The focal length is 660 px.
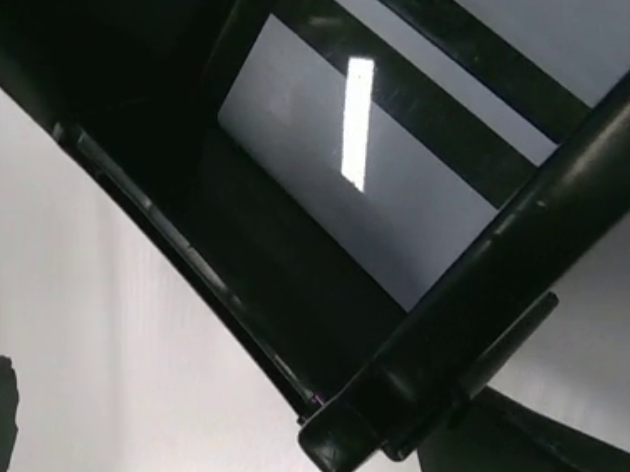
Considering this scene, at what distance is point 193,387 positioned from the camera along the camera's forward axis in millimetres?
225

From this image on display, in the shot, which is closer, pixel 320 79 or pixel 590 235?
pixel 590 235

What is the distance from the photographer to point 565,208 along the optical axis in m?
0.085

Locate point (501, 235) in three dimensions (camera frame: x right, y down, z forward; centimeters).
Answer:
(2.4, 0.0, 9.0)

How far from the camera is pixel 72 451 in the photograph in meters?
0.276

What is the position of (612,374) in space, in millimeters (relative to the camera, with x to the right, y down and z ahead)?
(65, 31, 151)

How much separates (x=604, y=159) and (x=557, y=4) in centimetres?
7.4

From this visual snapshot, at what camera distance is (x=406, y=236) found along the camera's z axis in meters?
0.171

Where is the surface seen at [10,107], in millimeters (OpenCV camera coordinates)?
(-121, -51, 251)

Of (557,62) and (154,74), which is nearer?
(557,62)

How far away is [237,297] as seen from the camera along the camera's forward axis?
5.63 inches

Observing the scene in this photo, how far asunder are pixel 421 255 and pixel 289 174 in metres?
0.043

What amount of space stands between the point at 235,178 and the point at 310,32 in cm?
4.2

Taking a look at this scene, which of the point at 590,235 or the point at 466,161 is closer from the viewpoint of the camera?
the point at 590,235

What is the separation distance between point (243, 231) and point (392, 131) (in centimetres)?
4.4

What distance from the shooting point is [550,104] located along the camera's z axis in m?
0.147

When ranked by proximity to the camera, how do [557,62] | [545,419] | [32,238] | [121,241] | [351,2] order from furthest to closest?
1. [32,238]
2. [121,241]
3. [351,2]
4. [557,62]
5. [545,419]

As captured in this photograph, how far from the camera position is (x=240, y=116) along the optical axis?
19.0 cm

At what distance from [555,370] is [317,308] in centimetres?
5.7

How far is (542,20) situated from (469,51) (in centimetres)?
1.6

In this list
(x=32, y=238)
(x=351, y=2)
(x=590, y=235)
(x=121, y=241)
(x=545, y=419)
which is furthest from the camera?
(x=32, y=238)

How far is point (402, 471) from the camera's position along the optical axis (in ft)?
0.607

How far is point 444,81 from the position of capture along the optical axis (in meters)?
0.158
